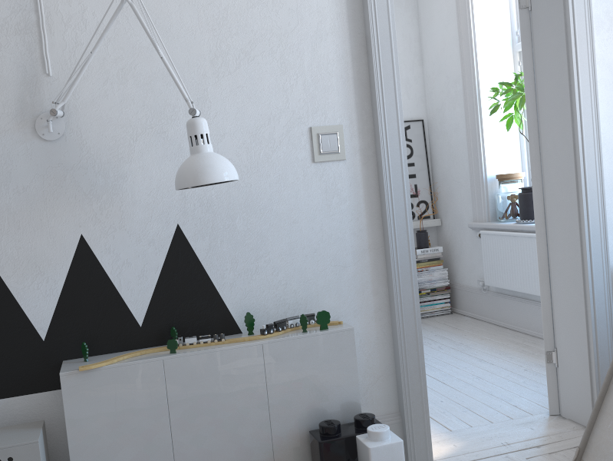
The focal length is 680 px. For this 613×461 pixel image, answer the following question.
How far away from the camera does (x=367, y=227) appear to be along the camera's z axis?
2.54m

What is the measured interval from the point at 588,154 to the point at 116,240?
186 cm

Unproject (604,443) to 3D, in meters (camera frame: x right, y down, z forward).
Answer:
(1.06, 0.75, 2.43)

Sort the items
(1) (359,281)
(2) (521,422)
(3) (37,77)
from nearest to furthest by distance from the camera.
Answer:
(3) (37,77) → (1) (359,281) → (2) (521,422)

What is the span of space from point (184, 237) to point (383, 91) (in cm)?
89

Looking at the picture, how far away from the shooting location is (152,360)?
2160 millimetres

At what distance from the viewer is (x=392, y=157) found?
2.51 m

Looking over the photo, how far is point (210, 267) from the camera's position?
2.38m

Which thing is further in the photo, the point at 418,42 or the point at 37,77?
the point at 418,42

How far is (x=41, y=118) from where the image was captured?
2202mm

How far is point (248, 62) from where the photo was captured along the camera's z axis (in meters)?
2.40

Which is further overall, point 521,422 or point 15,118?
point 521,422

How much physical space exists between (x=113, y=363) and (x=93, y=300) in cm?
25

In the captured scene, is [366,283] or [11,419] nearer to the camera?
[11,419]

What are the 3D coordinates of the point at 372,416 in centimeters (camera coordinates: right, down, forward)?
(22, 62, 229)

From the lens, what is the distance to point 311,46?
246 centimetres

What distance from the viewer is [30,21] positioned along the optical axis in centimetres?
219

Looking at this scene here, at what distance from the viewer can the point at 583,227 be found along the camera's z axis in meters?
2.77

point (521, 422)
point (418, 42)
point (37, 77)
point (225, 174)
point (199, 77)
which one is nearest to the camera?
point (225, 174)

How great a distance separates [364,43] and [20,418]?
1.77 meters

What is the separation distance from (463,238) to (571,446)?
9.03 ft

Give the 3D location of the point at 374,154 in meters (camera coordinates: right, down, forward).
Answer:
(0.25, -0.28, 2.54)

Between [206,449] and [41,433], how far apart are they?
52cm
